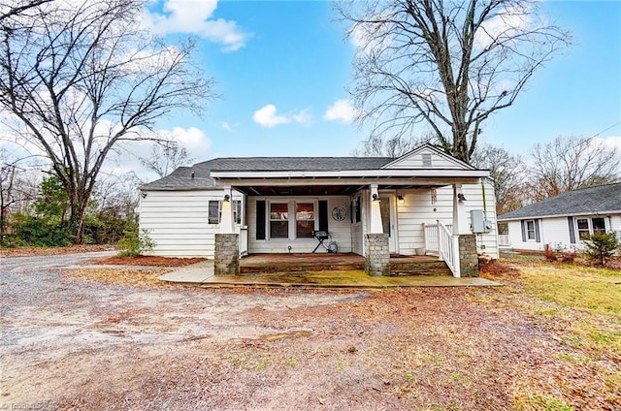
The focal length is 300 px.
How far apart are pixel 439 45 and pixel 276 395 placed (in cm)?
1310

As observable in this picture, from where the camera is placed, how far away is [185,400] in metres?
2.03

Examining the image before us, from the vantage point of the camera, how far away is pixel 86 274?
23.5 ft

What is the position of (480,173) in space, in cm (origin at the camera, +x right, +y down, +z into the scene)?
(395, -73, 685)

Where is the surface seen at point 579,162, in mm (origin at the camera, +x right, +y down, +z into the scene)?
(22286, -3574, 24453)

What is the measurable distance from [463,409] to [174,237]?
10021mm

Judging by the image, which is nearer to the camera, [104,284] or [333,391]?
[333,391]

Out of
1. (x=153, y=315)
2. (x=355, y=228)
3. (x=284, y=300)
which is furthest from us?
(x=355, y=228)

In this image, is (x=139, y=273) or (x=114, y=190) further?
(x=114, y=190)

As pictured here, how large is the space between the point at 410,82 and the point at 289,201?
7284mm

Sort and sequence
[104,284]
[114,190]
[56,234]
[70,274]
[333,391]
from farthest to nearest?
[114,190] → [56,234] → [70,274] → [104,284] → [333,391]

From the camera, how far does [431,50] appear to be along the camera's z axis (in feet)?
38.7

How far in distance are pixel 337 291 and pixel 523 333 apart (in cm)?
299

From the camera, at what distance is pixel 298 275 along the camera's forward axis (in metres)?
6.84

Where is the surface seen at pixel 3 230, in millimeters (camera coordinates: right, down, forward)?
(-15194, 1224, 14617)

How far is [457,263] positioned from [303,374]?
5606mm

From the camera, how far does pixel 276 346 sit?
2.98m

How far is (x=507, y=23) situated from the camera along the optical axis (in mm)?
11156

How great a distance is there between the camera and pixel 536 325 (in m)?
3.68

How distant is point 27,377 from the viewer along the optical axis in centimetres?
230

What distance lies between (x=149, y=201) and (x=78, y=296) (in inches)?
215

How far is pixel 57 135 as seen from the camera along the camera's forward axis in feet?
51.9

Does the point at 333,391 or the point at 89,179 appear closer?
the point at 333,391
